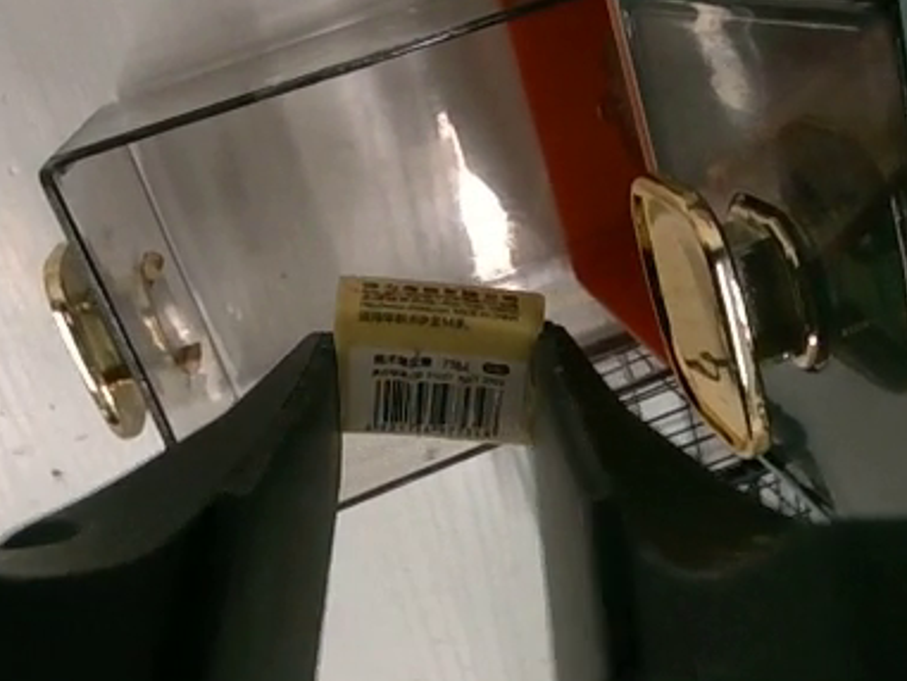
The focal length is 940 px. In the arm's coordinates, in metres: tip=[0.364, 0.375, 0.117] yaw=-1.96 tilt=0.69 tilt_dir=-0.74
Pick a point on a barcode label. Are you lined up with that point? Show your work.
Barcode label: pixel (434, 329)
Going straight down, the gripper lands at: (440, 349)
Offset right in the picture: about -0.004 m
Offset up in the picture: about 0.006 m
Picture right, in the arm's axes = (cos(yaw), sin(yaw)) = (cos(-1.96), sin(-1.96)) = (-0.379, -0.925)
Picture up, in the arm's axes = (-sin(yaw), cos(yaw)) = (0.925, -0.379)
Move = offset right * picture right + offset up * picture up = -0.004 * (-0.379, -0.925) + 0.006 * (0.925, -0.379) = (0.007, 0.001) m
Goal = tip + move = (0.364, 0.375) + (0.007, 0.001) = (0.371, 0.376) m
Distance to move = sqrt(0.007^2 + 0.001^2) = 0.007 m
Lined up (within 0.02 m)? 0.007 < 0.02, so yes
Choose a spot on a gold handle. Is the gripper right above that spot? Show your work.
Gold handle: pixel (91, 341)
Going straight down, the gripper lands at: (440, 349)
Offset right in the picture: about -0.057 m
Offset up in the picture: about -0.005 m
Picture right, in the arm's axes = (cos(yaw), sin(yaw)) = (cos(-1.96), sin(-1.96)) = (-0.379, -0.925)
Picture up, in the arm's axes = (-sin(yaw), cos(yaw)) = (0.925, -0.379)
Move = offset right * picture right + offset up * picture up = -0.057 * (-0.379, -0.925) + (-0.005) * (0.925, -0.379) = (0.017, 0.055) m
Goal = tip + move = (0.364, 0.375) + (0.017, 0.055) = (0.381, 0.430) m
Distance to move = sqrt(0.017^2 + 0.055^2) = 0.058 m
Lined up (within 0.02 m)? 0.058 >= 0.02, so no
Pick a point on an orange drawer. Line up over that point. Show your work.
Orange drawer: pixel (565, 105)
Going straight down, the gripper lands at: (440, 349)
Offset right in the picture: about 0.049 m
Offset up in the picture: about 0.029 m
Picture right, in the arm's axes = (cos(yaw), sin(yaw)) = (cos(-1.96), sin(-1.96)) = (-0.379, -0.925)
Picture up, in the arm's axes = (-sin(yaw), cos(yaw)) = (0.925, -0.379)
Move = offset right * picture right + offset up * picture up = 0.049 * (-0.379, -0.925) + 0.029 * (0.925, -0.379) = (0.008, -0.056) m
Goal = tip + move = (0.364, 0.375) + (0.008, -0.056) = (0.372, 0.319) m
Distance to move = sqrt(0.008^2 + (-0.056)^2) = 0.057 m
Lined up before moving (within 0.02 m)? 0.057 >= 0.02, so no
